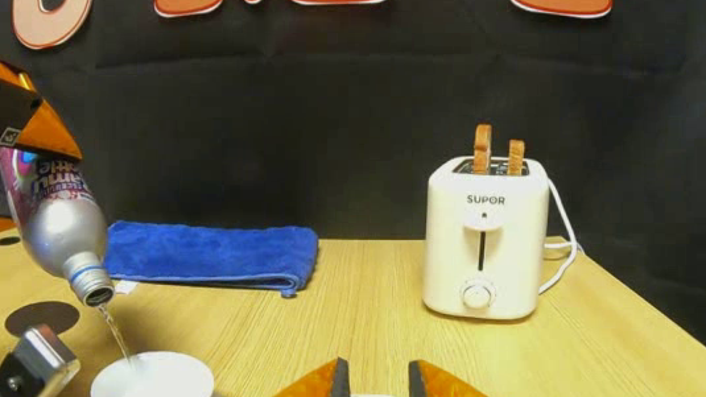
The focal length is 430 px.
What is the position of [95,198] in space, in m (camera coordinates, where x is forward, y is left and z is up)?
(0.717, 0.506, -0.005)

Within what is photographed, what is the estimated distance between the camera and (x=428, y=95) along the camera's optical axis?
586 mm

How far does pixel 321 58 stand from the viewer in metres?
0.585

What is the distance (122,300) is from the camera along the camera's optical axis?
1.529ft

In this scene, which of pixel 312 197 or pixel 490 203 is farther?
pixel 312 197

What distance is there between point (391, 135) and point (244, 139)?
0.232 meters

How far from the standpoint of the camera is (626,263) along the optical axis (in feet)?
2.012

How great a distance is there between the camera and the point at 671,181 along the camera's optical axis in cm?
54.3

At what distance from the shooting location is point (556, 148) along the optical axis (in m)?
0.586

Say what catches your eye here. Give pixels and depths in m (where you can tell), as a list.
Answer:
- cream toaster (484,238): 0.392 m
- folded blue cloth (211,256): 0.588 m
- water bottle (53,216)
- wooden table (645,396): 0.244 m

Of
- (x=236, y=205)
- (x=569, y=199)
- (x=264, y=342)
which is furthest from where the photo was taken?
(x=236, y=205)

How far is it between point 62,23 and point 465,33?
73.0 centimetres

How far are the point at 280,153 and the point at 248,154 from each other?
5.4cm

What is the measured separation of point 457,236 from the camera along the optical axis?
1.328ft

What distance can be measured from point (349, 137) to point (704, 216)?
606 mm

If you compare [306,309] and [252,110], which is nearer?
[306,309]

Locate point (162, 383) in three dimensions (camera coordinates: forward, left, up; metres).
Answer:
(0.239, 0.129, -0.142)

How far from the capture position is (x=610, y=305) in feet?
1.344
